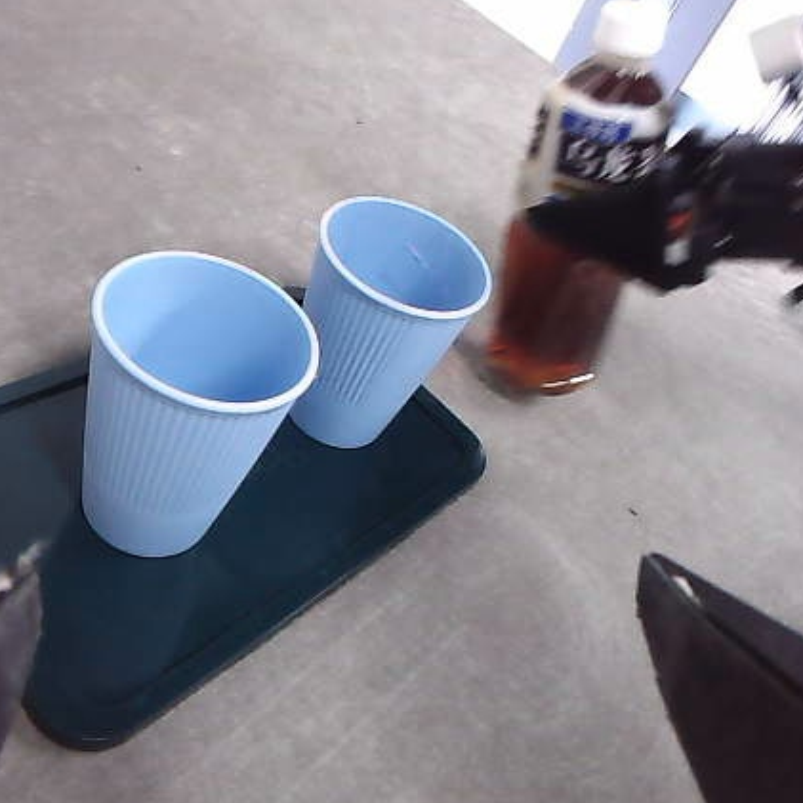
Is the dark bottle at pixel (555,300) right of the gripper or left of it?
Right, that's it.

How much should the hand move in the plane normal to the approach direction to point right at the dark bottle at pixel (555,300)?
It's 0.122 m right and 0.062 m down.

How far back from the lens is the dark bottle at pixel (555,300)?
Looks like 0.496 m.

